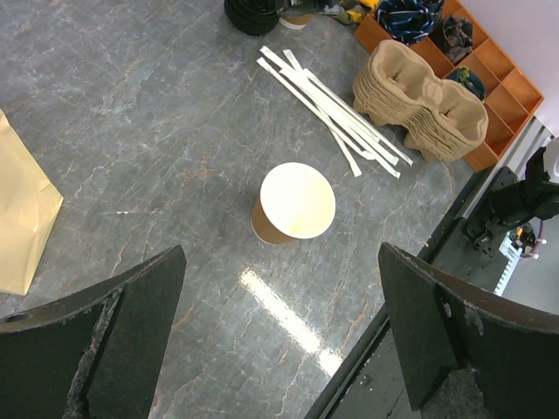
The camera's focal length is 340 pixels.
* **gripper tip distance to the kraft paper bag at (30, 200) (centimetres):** 28
